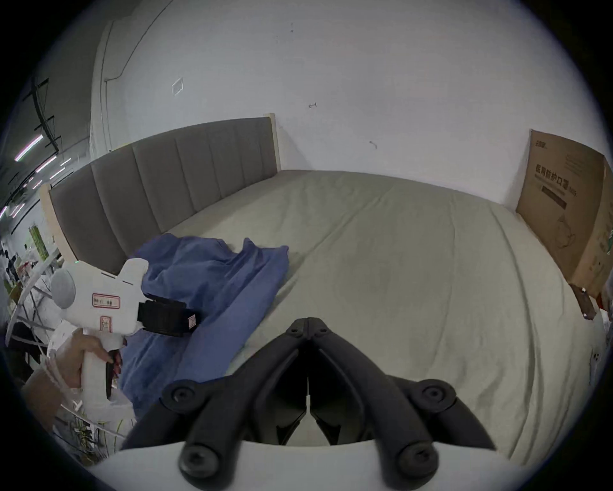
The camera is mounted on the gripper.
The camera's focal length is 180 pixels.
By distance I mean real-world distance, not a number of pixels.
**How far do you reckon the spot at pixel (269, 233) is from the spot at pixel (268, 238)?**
0.8 inches.

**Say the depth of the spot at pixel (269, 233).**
17.3 inches.

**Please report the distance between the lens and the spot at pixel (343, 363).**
2.5 inches.

